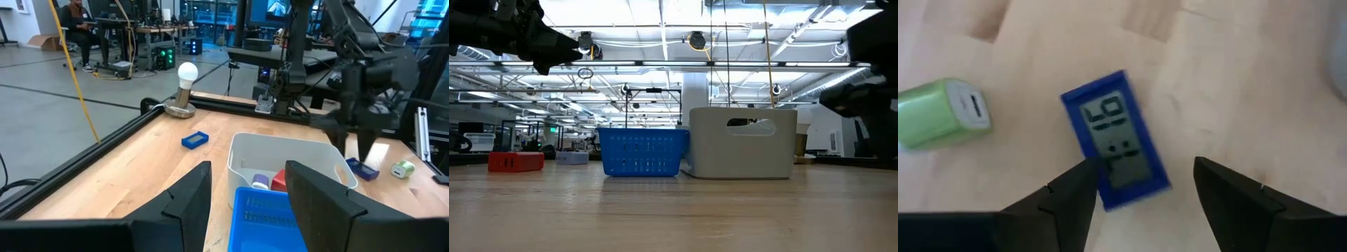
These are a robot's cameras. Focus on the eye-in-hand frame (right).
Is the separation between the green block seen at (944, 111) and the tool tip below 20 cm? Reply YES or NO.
YES.
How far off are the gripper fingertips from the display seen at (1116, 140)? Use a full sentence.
The Euclidean distance from the gripper fingertips to the display seen at (1116, 140) is 1.9 cm.
